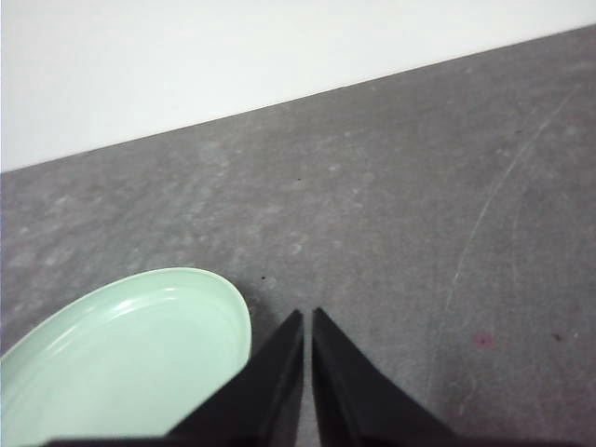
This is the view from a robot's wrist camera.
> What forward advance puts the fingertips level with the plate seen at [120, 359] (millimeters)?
Looks like 141mm.
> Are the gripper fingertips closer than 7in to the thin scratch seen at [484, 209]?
No.
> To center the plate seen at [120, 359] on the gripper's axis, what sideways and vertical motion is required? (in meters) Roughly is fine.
The alignment correction needed for the plate seen at [120, 359] in the gripper frame is 0.13m left and 0.13m down.
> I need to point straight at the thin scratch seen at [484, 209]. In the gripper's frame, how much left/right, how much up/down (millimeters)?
The alignment correction needed for the thin scratch seen at [484, 209] in the gripper's frame is 141mm right and 40mm down.
